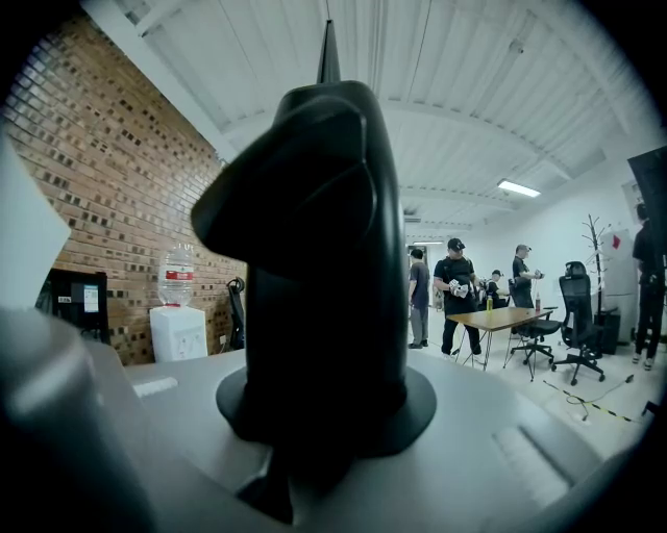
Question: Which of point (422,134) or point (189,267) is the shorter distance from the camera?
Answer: point (189,267)

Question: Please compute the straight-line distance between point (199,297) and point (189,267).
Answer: approximately 0.54 metres

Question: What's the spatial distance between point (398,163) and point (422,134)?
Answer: approximately 0.61 metres

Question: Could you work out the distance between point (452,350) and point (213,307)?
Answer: approximately 2.99 metres

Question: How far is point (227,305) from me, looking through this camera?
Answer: approximately 1.57 metres

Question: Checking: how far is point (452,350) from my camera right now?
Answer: approximately 1.66 metres

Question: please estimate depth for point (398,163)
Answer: approximately 2.03 metres

